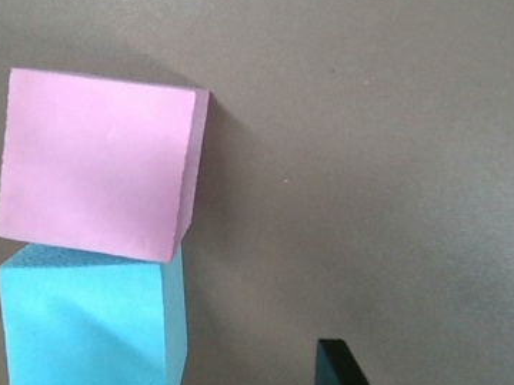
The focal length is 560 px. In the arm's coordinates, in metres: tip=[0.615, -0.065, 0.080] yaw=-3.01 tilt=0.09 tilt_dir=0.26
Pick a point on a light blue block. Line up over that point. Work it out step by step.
Light blue block: at (93, 321)
Going straight down, the gripper lands at: (168, 322)
Gap right in the image ≈ -0.026 m
Gap up in the image ≈ 0.001 m
Image right, in the arm's axes = (cos(yaw), sin(yaw)) = (cos(-3.01), sin(-3.01)) = (-0.991, -0.131)
Image up, in the arm's axes = (-sin(yaw), cos(yaw)) = (0.131, -0.991)
Move = gap right × image right + gap up × image up = -0.026 × (-0.991, -0.131) + 0.001 × (0.131, -0.991) = (0.026, 0.002) m
New position = tip + move = (0.615, -0.065) + (0.026, 0.002) = (0.641, -0.063) m
Distance to move = √(0.026² + 0.002²) = 0.026 m
Lined up already (within 0.02 m)? 0.026 ≥ 0.02, so no
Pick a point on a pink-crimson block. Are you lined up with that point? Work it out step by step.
Pink-crimson block: at (100, 151)
Going straight down, the gripper lands at: (168, 322)
Gap right in the image ≈ -0.021 m
Gap up in the image ≈ 0.062 m
Image right, in the arm's axes = (cos(yaw), sin(yaw)) = (cos(-3.01), sin(-3.01)) = (-0.991, -0.131)
Image up, in the arm's axes = (-sin(yaw), cos(yaw)) = (0.131, -0.991)
Move = gap right × image right + gap up × image up = -0.021 × (-0.991, -0.131) + 0.062 × (0.131, -0.991) = (0.029, -0.059) m
New position = tip + move = (0.615, -0.065) + (0.029, -0.059) = (0.644, -0.124) m
Distance to move = √(0.029² + (-0.059)²) = 0.066 m
Lined up (within 0.02 m)? 0.066 ≥ 0.02, so no
